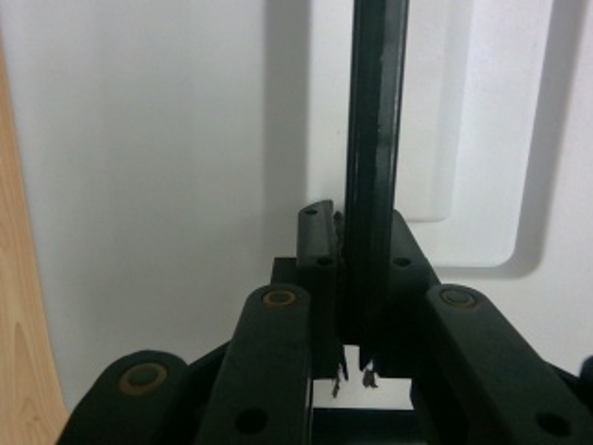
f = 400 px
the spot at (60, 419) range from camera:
364mm
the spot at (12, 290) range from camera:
330mm
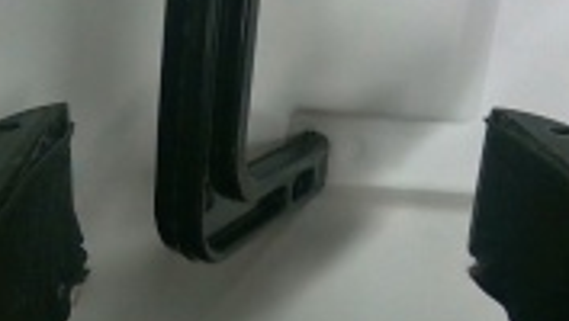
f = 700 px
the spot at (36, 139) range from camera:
87mm
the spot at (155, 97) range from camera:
123mm
